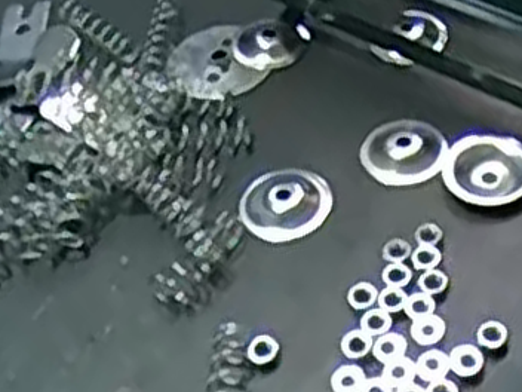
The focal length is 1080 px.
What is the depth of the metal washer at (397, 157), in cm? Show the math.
Edge pixels: (358, 153), (445, 153)
Real size ≈ 3.4 cm
Apparent size = 445 − 358 = 87 px
Distance = focal length × real size / apparent size = 1080 × 3.4 / 87 = 42.2 cm
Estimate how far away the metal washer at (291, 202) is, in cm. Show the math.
Edge pixels: (238, 206), (333, 206)
Real size ≈ 3.6 cm
Apparent size = 333 − 238 = 95 px
Distance = focal length × real size / apparent size = 1080 × 3.6 / 95 = 40.9 cm
